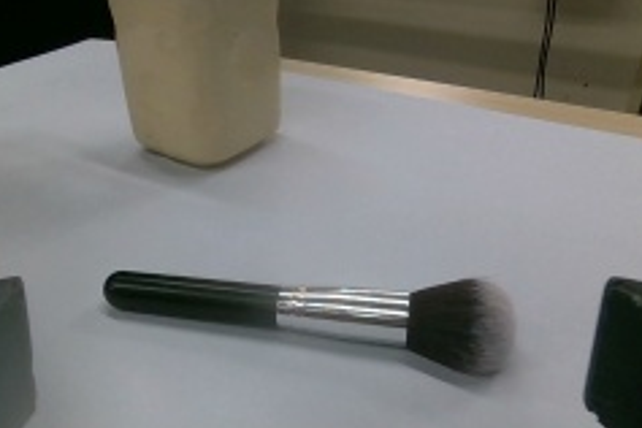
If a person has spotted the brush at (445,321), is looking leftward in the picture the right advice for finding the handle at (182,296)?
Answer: Yes
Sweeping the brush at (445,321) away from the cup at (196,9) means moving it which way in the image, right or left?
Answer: Right
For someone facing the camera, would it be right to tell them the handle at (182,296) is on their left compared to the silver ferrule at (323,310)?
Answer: No
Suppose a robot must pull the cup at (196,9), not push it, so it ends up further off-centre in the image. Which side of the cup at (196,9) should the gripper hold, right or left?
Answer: Left
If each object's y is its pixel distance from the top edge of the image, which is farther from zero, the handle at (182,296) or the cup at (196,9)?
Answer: The handle
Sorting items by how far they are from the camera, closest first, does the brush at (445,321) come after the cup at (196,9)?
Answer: No
